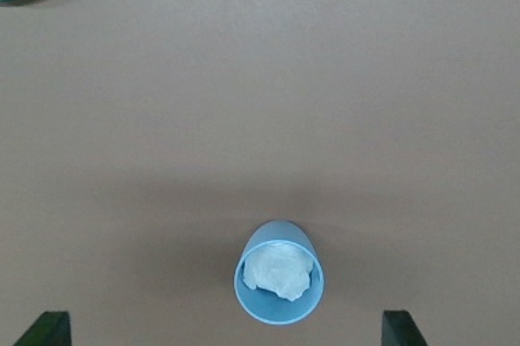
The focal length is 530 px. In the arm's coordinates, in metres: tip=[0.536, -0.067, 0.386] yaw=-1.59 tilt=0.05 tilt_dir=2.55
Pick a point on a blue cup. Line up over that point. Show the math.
Blue cup: at (262, 304)
Going straight down, the gripper lands at: (263, 132)
Gap right in the image ~ -0.003 m
Gap up in the image ~ -0.155 m
Image right, in the arm's axes = (cos(yaw), sin(yaw)) = (cos(-1.59), sin(-1.59)) = (-0.019, -1.000)
Image up, in the arm's axes = (-sin(yaw), cos(yaw)) = (1.000, -0.019)
Move = gap right * image right + gap up * image up = -0.003 * (-0.019, -1.000) + (-0.155) * (1.000, -0.019) = (-0.155, 0.006) m
New position = tip + move = (0.536, -0.067) + (-0.155, 0.006) = (0.381, -0.061) m
Length of the move = sqrt((-0.155)**2 + 0.006**2) = 0.155 m
Already lined up (within 0.02 m)? 0.155 >= 0.02, so no
